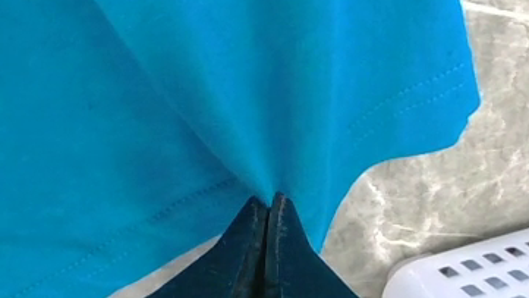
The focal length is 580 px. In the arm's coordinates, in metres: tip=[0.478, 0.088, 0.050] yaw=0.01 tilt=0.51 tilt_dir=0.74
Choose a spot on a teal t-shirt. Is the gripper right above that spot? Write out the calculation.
Teal t-shirt: pixel (110, 13)
Going straight down, the gripper lands at: (243, 168)
Gap right in the image ≈ -0.029 m
Gap up in the image ≈ 0.045 m
Image right, in the arm's axes = (cos(yaw), sin(yaw)) = (cos(0.01), sin(0.01)) = (1.000, 0.010)
Image up, in the arm's axes = (-sin(yaw), cos(yaw)) = (-0.010, 1.000)
Move = gap right × image right + gap up × image up = -0.029 × (1.000, 0.010) + 0.045 × (-0.010, 1.000) = (-0.029, 0.045) m
New position = tip + move = (0.478, 0.088) + (-0.029, 0.045) = (0.449, 0.133) m
Length of the move = √((-0.029)² + 0.045²) = 0.054 m
Lined up (within 0.02 m)? 0.054 ≥ 0.02, so no
